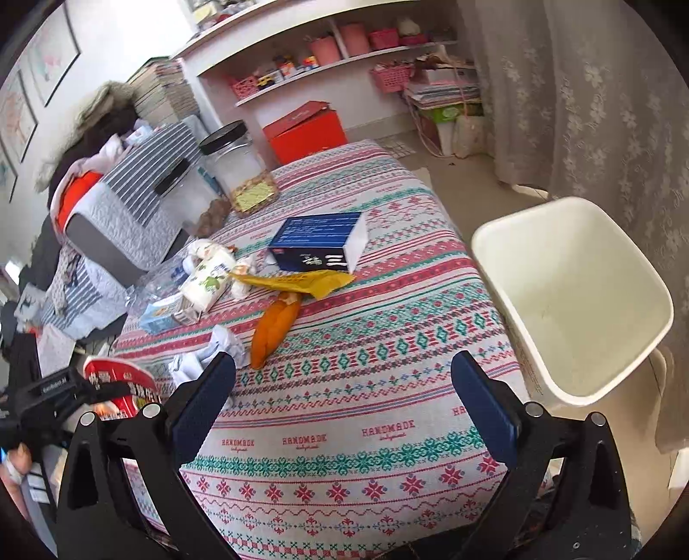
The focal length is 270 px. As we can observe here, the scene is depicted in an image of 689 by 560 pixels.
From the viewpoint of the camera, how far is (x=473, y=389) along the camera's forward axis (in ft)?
0.272

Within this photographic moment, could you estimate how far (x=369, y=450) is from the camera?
0.565ft

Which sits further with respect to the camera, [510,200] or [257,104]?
[257,104]

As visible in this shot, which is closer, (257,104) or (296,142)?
(296,142)

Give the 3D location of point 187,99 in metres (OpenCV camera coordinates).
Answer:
(-0.705, -0.812, 0.818)

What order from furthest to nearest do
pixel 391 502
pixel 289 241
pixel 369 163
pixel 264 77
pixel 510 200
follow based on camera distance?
pixel 264 77 > pixel 510 200 > pixel 369 163 > pixel 289 241 > pixel 391 502

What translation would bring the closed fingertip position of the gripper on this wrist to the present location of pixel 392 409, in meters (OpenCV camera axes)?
(0.036, 0.065, 0.059)

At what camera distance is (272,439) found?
19.8 centimetres

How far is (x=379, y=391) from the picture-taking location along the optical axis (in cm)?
20.2

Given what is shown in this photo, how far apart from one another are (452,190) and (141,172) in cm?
98.4

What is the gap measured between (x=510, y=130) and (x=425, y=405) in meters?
0.717

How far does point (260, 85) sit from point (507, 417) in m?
1.208

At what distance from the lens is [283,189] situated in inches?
19.42

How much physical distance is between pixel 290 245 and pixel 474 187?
2.257 ft

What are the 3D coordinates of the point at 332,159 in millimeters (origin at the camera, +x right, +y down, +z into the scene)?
(-27, -253, 511)

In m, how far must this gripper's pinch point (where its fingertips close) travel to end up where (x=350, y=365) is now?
0.104

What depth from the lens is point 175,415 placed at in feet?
0.203

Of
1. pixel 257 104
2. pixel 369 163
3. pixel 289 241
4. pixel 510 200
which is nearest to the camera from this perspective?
pixel 289 241

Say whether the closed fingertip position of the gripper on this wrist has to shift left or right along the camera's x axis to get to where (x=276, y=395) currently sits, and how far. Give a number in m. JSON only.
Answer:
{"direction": "left", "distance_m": 0.065}

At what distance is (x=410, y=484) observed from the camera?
14.6cm

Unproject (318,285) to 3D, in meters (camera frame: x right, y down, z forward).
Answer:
(-0.024, 0.005, 0.245)

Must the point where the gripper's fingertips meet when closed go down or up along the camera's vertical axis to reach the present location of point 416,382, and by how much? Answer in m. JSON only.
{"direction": "down", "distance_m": 0.045}

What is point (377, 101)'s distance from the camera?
1056mm

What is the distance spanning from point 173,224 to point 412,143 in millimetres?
1019

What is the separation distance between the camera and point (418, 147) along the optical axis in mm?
1010

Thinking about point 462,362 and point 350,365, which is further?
point 350,365

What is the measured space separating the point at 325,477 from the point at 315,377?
0.091m
